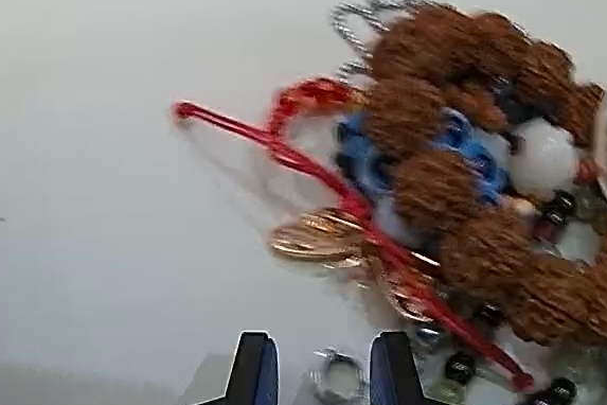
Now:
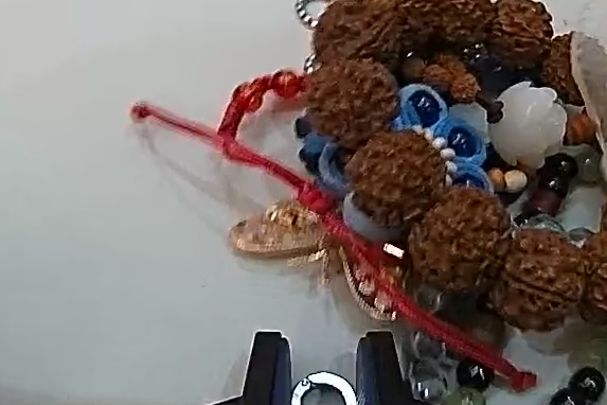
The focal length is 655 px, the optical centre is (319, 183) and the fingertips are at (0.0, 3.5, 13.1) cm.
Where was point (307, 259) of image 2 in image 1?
[346, 264]
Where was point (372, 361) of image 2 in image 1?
[388, 360]
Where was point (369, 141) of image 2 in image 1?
[416, 154]
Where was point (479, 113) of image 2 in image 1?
[500, 143]
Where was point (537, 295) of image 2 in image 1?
[548, 312]
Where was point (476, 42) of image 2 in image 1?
[504, 78]
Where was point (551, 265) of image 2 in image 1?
[563, 288]
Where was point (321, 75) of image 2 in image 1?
[382, 88]
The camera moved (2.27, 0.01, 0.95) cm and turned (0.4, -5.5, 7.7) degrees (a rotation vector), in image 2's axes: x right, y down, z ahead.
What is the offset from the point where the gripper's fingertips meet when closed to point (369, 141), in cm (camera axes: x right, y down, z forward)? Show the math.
In image 1: (416, 154)
Lens distortion: small
Corrected for the turn = (416, 154) rotated by (-0.4, 5.5, -7.7) degrees = (477, 141)
Parallax in x = 477 - 369 = 108 px
Pixels from centre = 477 - 319 = 158 px
Depth = (focal length * move right - pixels from centre * move ahead) / parallax = (655 * 2.27 - 158 * 0.95) / 108 = (1486.85 - 150.1) / 108 = 1336.75 / 108 = 12.4 cm
Right of the camera = (x - centre x) * depth / focal length = (369 - 319) * 12.4 / 655 = 0.9 cm
Down from the camera = (y - centre y) * depth / focal length = (141 - 183) * 12.4 / 655 = -0.8 cm
From the fingertips = (right, down, depth) - fingertips = (0.9, -0.8, 12.4) - (0.0, 3.5, 13.1) = (0.9, -4.3, -0.7) cm
Would the fingertips close on that exact spot? no
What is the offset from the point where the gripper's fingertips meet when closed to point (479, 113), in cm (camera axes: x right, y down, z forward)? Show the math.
In image 1: (500, 143)
Lens distortion: small
Corrected for the turn = (500, 143) rotated by (-0.4, 5.5, -7.7) degrees = (562, 117)
Parallax in x = 562 - 479 = 83 px
Pixels from centre = 562 - 319 = 243 px
Depth = (focal length * move right - pixels from centre * move ahead) / parallax = (655 * 2.27 - 243 * 0.95) / 83 = (1486.85 - 230.85) / 83 = 1256 / 83 = 15.1 cm
Right of the camera = (x - centre x) * depth / focal length = (479 - 319) * 15.1 / 655 = 3.7 cm
Down from the camera = (y - centre y) * depth / focal length = (113 - 183) * 15.1 / 655 = -1.6 cm
From the fingertips = (right, down, depth) - fingertips = (3.7, -1.6, 15.1) - (0.0, 3.5, 13.1) = (3.7, -5.1, 2.0) cm
Would the fingertips close on that exact spot? no
